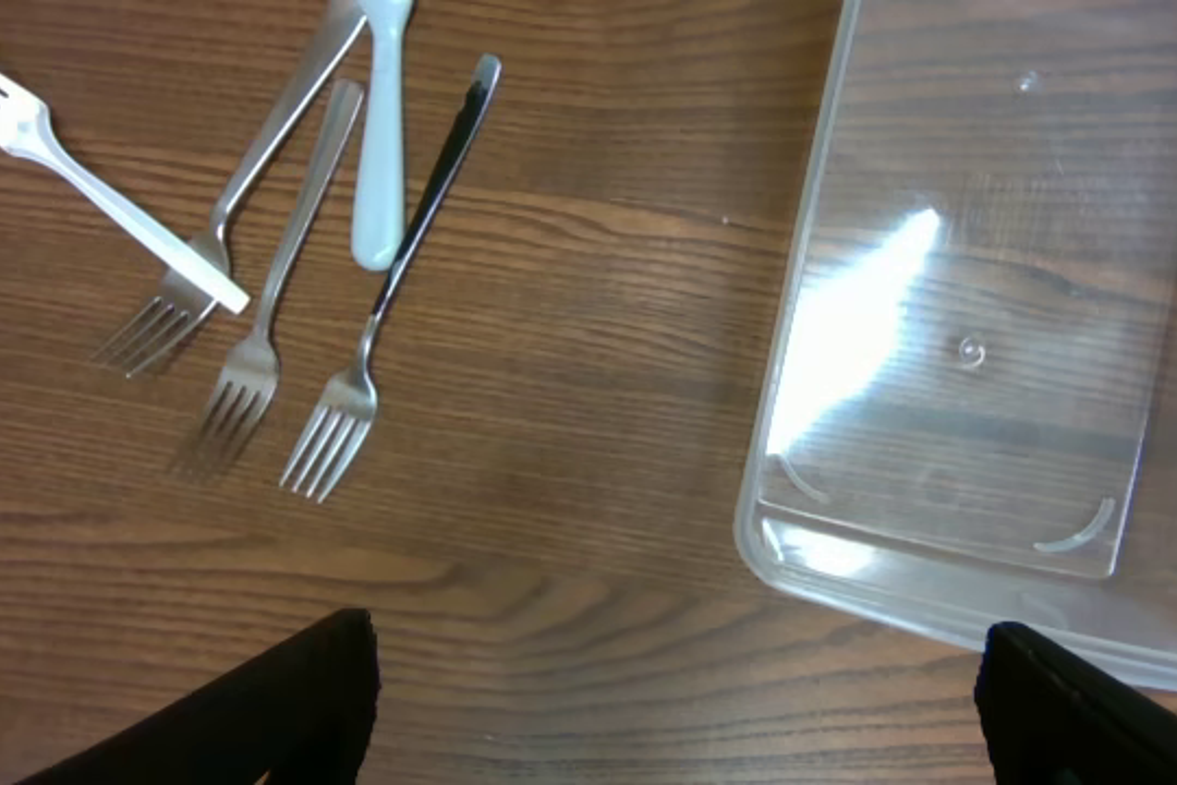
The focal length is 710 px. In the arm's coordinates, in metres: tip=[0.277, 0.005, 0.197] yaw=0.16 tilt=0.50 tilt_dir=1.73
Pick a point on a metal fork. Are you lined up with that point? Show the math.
Metal fork: pixel (343, 415)
Where the gripper would land: (678, 497)
Error right in the picture ≈ -0.144 m
Error up in the picture ≈ 0.033 m
Picture right, in the arm's axes = (cos(yaw), sin(yaw)) = (cos(0.16), sin(0.16)) = (0.987, 0.159)
Picture up, in the arm's axes = (-sin(yaw), cos(yaw)) = (-0.159, 0.987)
Move = error right * picture right + error up * picture up = -0.144 * (0.987, 0.159) + 0.033 * (-0.159, 0.987) = (-0.147, 0.010) m
New position = tip + move = (0.277, 0.005) + (-0.147, 0.010) = (0.130, 0.015) m
Length of the move = sqrt((-0.147)^2 + 0.010^2) = 0.147 m
Lined up (within 0.02 m)? 0.147 >= 0.02, so no
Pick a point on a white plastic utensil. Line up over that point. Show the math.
White plastic utensil: pixel (378, 221)
Where the gripper would land: (678, 497)
Error right in the picture ≈ -0.129 m
Error up in the picture ≈ 0.116 m
Picture right, in the arm's axes = (cos(yaw), sin(yaw)) = (cos(0.16), sin(0.16)) = (0.987, 0.159)
Picture up, in the arm's axes = (-sin(yaw), cos(yaw)) = (-0.159, 0.987)
Move = error right * picture right + error up * picture up = -0.129 * (0.987, 0.159) + 0.116 * (-0.159, 0.987) = (-0.146, 0.094) m
New position = tip + move = (0.277, 0.005) + (-0.146, 0.094) = (0.131, 0.099) m
Length of the move = sqrt((-0.146)^2 + 0.094^2) = 0.174 m
Already lined up (within 0.02 m)? 0.174 >= 0.02, so no
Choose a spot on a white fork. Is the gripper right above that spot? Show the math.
White fork: pixel (18, 129)
Where the gripper would land: (678, 497)
Error right in the picture ≈ -0.284 m
Error up in the picture ≈ 0.154 m
Picture right, in the arm's axes = (cos(yaw), sin(yaw)) = (cos(0.16), sin(0.16)) = (0.987, 0.159)
Picture up, in the arm's axes = (-sin(yaw), cos(yaw)) = (-0.159, 0.987)
Move = error right * picture right + error up * picture up = -0.284 * (0.987, 0.159) + 0.154 * (-0.159, 0.987) = (-0.305, 0.107) m
New position = tip + move = (0.277, 0.005) + (-0.305, 0.107) = (-0.028, 0.112) m
Length of the move = sqrt((-0.305)^2 + 0.107^2) = 0.323 m
Lined up (within 0.02 m)? 0.323 >= 0.02, so no
